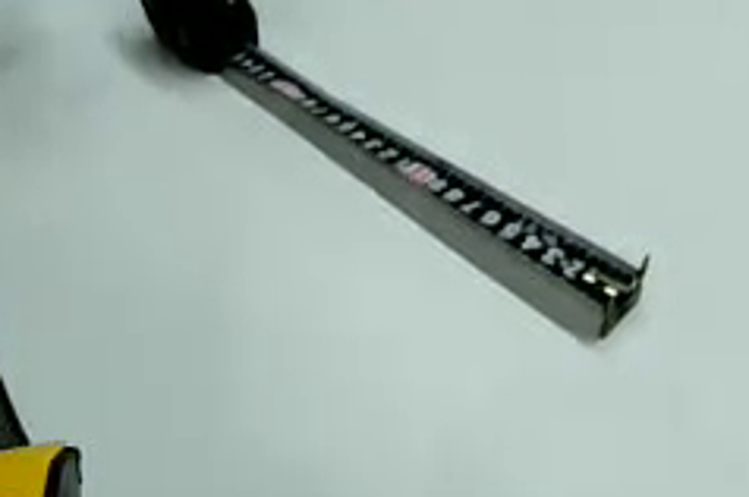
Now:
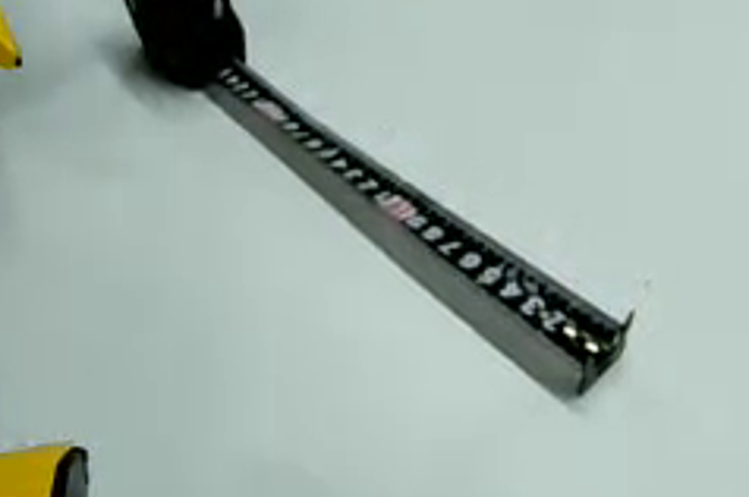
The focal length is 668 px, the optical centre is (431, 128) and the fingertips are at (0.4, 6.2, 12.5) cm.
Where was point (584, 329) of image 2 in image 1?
[603, 274]
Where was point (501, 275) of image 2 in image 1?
[521, 230]
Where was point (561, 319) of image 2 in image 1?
[581, 266]
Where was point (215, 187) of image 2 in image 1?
[231, 165]
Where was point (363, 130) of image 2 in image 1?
[379, 105]
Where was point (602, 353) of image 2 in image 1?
[622, 296]
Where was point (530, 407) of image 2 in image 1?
[550, 353]
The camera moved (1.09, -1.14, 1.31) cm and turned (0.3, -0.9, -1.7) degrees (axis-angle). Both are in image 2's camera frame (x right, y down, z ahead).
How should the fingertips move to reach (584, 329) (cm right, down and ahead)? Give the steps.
Same point in image 1: (603, 274)
Lens distortion: small
Corrected for the turn = (603, 274) rotated by (-0.3, 0.9, 1.7) degrees = (610, 284)
Shift in y = 284 − 329 = -45 px
Pixels from centre = 284 − 128 = 156 px
Depth = (focal length × move down − pixels from centre × move ahead) ÷ shift = (668 × (-1.14) − 156 × 1.31) ÷ (-45) = (-761.52 − 204.36) ÷ (-45) = -965.88 ÷ (-45) = 21.5 cm
Right of the camera ≈ 5.2 cm
Down from the camera ≈ 6.8 cm
From the fingertips = (right, down, depth) − fingertips = (5.2, 6.8, 21.5) − (0.4, 6.2, 12.5) = (4.8, 0.6, 9.0) cm
Between the fingers? no
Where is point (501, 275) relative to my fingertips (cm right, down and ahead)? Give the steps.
Same point in image 1: (521, 230)
Lens distortion: small
Corrected for the turn = (521, 230) rotated by (-0.3, 0.9, 1.7) degrees = (529, 237)
Shift in y = 237 − 275 = -38 px
Pixels from centre = 237 − 128 = 109 px
Depth = (focal length × move down − pixels from centre × move ahead) ÷ shift = (668 × (-1.14) − 109 × 1.31) ÷ (-38) = (-761.52 − 142.79) ÷ (-38) = -904.31 ÷ (-38) = 23.8 cm
Right of the camera ≈ 2.6 cm
Down from the camera ≈ 5.4 cm
From the fingertips = (right, down, depth) − fingertips = (2.6, 5.4, 23.8) − (0.4, 6.2, 12.5) = (2.2, -0.8, 11.3) cm
Between the fingers? no
